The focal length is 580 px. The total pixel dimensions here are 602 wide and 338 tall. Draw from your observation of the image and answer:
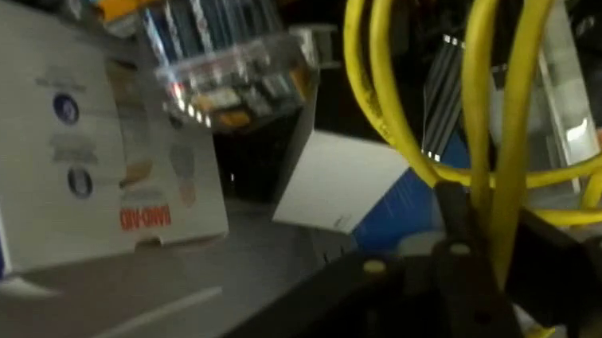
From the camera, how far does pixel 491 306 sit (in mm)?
93

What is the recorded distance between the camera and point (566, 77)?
0.868 feet

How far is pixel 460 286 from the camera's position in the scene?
0.330 feet

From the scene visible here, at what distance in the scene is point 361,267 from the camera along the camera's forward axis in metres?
0.12

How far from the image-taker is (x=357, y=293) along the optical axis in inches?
4.24

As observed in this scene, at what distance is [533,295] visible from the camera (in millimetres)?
135
